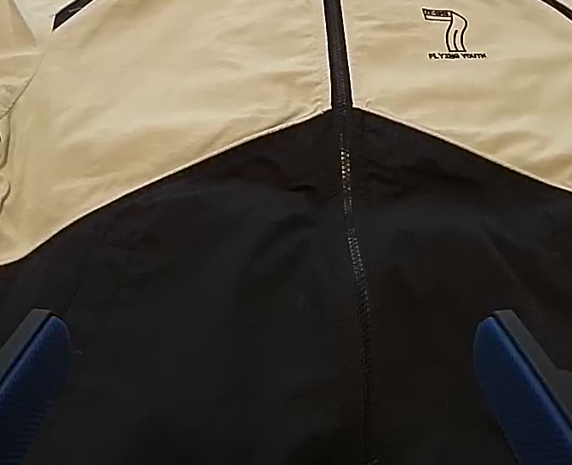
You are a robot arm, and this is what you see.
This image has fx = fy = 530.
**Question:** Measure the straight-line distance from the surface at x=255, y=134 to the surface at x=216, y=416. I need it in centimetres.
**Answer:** About 18.3 cm

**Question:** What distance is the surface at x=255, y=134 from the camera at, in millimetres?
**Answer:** About 340 mm

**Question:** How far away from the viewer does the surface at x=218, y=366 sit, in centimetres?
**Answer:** About 25.7 cm

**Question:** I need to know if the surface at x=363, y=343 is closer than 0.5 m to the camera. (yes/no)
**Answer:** Yes

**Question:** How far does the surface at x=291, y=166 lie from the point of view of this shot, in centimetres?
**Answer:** About 33.4 cm

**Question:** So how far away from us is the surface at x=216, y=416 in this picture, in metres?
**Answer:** About 0.243 m

